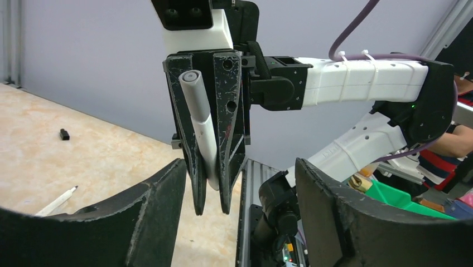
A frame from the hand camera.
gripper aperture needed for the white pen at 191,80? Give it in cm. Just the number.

1.2

